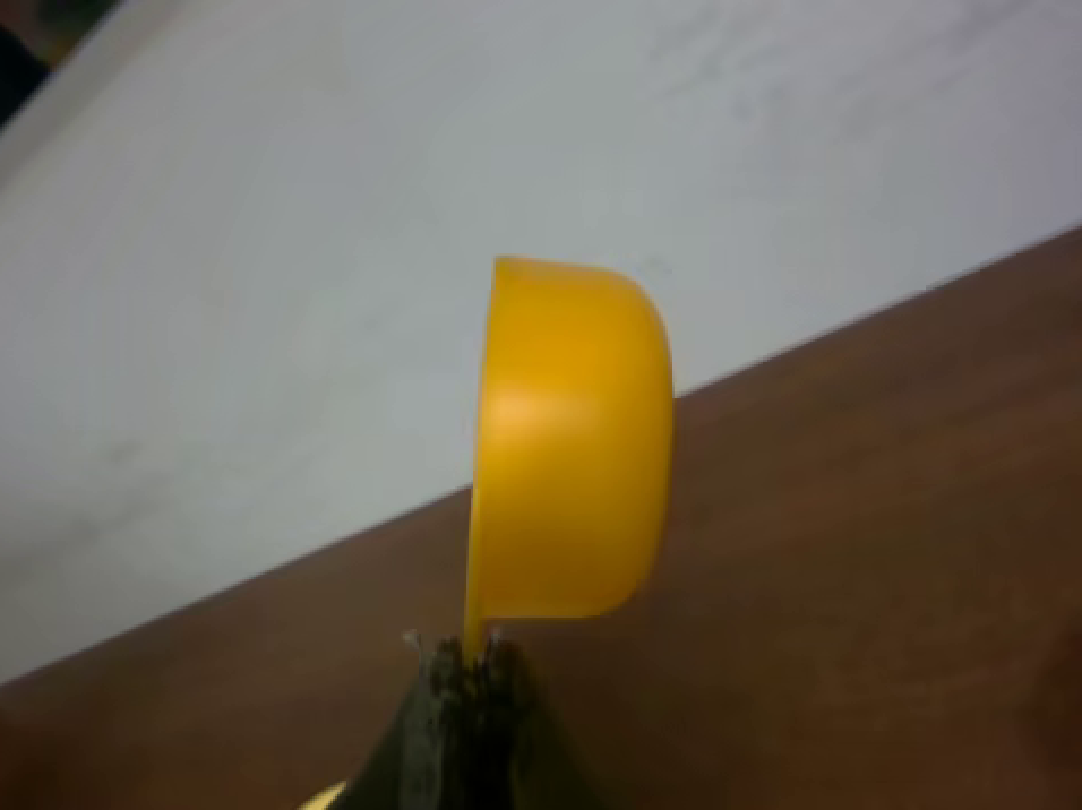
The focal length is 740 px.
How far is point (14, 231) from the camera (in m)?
0.50
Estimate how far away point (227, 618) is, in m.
0.67
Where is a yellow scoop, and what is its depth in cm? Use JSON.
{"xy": [573, 428], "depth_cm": 9.2}
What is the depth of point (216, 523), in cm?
65.5
